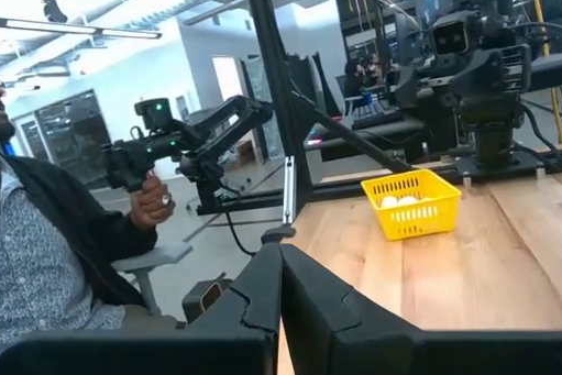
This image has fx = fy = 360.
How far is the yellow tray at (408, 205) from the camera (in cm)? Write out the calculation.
Real size: about 11.1 cm
Edge pixels: (374, 210), (459, 195)
Size in the image = sqrt((459 - 374)^2 + (210 - 195)^2) = 86 px
Distance from the camera = focal length * real size / size in the image = 360 * 11.1 / 86 = 46.5 cm
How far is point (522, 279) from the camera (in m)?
0.36
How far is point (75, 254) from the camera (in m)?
0.78
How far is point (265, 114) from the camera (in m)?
0.82
